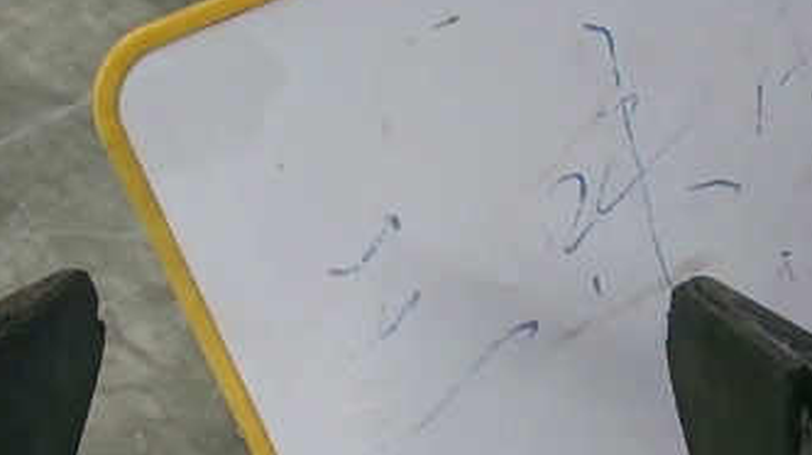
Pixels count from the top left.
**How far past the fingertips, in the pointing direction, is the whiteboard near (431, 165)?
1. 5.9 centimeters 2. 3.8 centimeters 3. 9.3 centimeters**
3

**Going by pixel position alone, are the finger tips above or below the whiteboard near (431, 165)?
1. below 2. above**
1

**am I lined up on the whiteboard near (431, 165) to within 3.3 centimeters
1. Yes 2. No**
2

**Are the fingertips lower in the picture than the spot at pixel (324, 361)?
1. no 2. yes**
1

